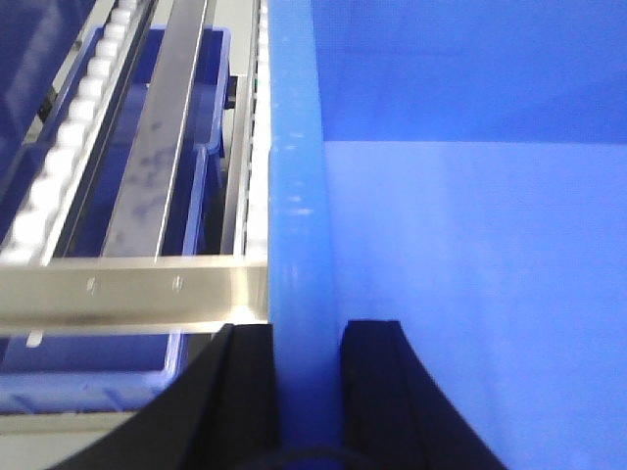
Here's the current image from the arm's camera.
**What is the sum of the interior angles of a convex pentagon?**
The interior angles of a convex pentagon sum to 540 degrees.

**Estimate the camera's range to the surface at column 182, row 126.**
42.3 cm

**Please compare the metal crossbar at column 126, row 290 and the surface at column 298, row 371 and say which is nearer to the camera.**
the surface at column 298, row 371

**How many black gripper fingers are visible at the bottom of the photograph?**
Two black gripper fingers are visible.

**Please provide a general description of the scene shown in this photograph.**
A smooth blue object with a raised vertical edge fills the right side of the view, and dark gripper parts are visible at the bottom, close to that edge. On the left is a framework of metallic bars with rows of small white, rounded pieces, with darker blue surfaces visible behind it.

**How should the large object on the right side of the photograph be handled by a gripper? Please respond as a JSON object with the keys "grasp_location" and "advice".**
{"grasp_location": "the raised vertical edge", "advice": "Close the fingers on both sides of the edge, confirm that the hold is firm, and move slowly to avoid striking the nearby bars."}

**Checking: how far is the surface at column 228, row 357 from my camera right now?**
9.7 cm

